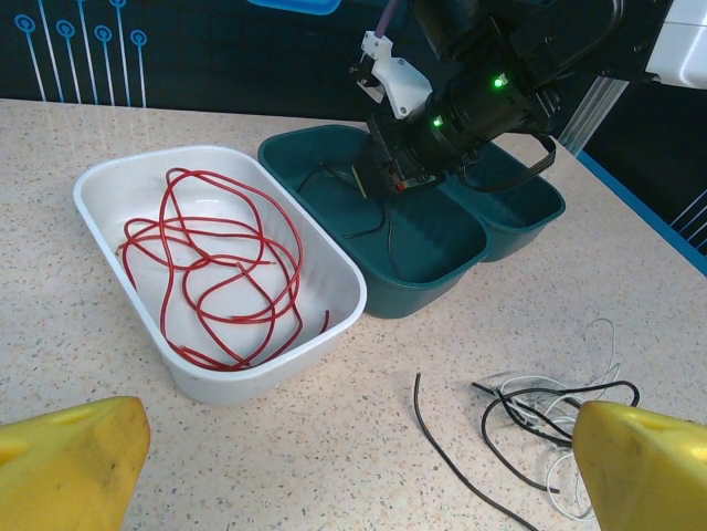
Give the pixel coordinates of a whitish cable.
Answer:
[611, 354]

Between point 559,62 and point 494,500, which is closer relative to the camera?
point 559,62

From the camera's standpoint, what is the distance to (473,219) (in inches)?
17.76

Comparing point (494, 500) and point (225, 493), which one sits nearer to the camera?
point (225, 493)

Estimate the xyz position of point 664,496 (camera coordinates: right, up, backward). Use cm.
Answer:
(4.9, -3.7, -6.7)

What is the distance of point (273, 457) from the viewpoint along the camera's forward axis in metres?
0.299

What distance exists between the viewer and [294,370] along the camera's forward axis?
12.64 inches

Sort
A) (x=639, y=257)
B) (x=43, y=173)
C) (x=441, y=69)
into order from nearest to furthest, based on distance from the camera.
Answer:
(x=43, y=173) < (x=639, y=257) < (x=441, y=69)

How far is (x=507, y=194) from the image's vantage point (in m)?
0.591

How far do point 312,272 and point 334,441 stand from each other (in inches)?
5.89

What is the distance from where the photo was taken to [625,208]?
0.709m

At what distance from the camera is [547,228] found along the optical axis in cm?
60.2

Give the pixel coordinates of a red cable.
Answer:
(215, 260)

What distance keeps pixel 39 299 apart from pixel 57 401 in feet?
0.306

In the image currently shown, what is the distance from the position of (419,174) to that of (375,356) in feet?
0.531

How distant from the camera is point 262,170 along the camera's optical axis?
1.364ft

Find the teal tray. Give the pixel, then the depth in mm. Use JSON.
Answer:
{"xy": [431, 249], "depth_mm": 494}

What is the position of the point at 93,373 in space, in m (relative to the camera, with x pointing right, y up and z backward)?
(-0.188, -0.078, -0.307)

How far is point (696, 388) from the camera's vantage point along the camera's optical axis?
0.452 metres

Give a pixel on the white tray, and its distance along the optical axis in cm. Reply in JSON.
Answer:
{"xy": [331, 260], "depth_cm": 37.1}

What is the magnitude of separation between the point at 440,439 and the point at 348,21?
0.526 meters
